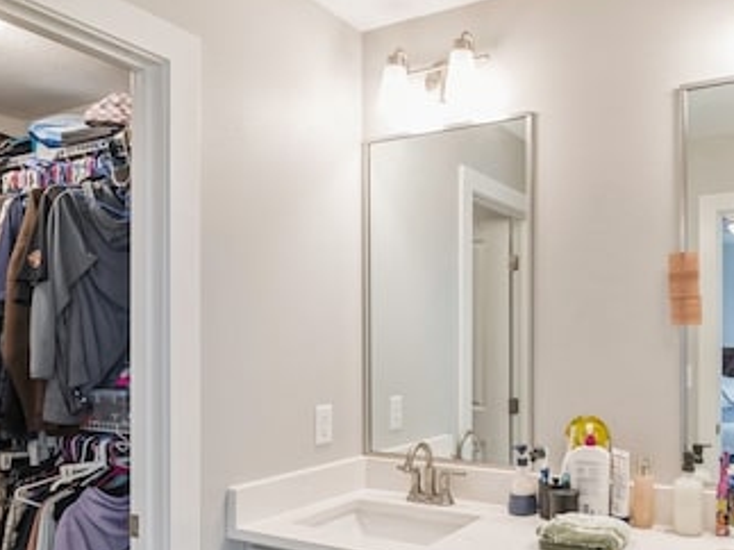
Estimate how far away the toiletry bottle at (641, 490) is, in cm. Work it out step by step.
Endpoints: (645, 459), (641, 528)
Real span ≈ 18.4 cm
Apparent span = √((645 - 641)² + (528 - 459)²) = 69 px
Focal length ≈ 680 px
Distance from the camera = focal length × real span / apparent span = 680 × 18.4 / 69 = 181.3 cm
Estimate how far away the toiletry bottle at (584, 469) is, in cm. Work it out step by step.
Endpoints: (588, 432), (588, 514)
Real span ≈ 21.9 cm
Apparent span = 514 - 432 = 82 px
Distance from the camera = focal length × real span / apparent span = 680 × 21.9 / 82 = 181.6 cm
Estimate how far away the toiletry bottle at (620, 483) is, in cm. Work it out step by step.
Endpoints: (621, 448), (621, 519)
Real span ≈ 18.9 cm
Apparent span = 519 - 448 = 71 px
Distance from the camera = focal length × real span / apparent span = 680 × 18.9 / 71 = 181.0 cm
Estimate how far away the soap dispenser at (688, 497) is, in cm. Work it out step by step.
Endpoints: (696, 466), (696, 536)
Real span ≈ 17.6 cm
Apparent span = 536 - 466 = 70 px
Distance from the camera = focal length × real span / apparent span = 680 × 17.6 / 70 = 171.0 cm
